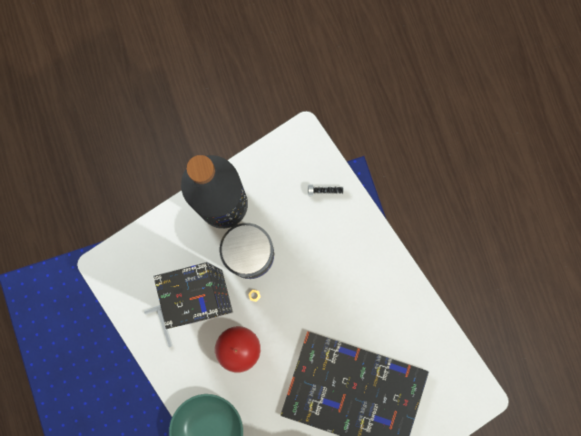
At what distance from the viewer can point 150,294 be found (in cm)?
110.7

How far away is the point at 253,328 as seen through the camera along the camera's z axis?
1102 millimetres

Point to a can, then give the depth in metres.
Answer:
(247, 251), 1.005 metres

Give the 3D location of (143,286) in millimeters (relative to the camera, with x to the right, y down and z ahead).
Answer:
(-221, 103, 1108)

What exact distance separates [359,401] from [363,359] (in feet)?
0.203

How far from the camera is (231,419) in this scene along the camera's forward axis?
107.9 cm

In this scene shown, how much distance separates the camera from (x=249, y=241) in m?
1.006

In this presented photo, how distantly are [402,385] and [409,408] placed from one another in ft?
0.112

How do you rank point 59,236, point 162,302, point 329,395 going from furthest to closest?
point 59,236
point 329,395
point 162,302

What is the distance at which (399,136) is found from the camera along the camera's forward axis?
201.0cm

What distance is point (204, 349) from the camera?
1.098m

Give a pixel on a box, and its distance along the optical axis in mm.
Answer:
(192, 294), 890 mm

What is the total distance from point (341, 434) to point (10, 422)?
1188 millimetres

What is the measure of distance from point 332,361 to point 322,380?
31 mm

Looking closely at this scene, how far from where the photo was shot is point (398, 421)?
3.526 ft

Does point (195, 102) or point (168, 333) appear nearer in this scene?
point (168, 333)

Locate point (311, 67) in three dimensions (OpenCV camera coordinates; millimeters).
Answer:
(59, -414, 2031)

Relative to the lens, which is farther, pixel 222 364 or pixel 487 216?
pixel 487 216

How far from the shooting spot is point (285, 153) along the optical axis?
3.715 ft
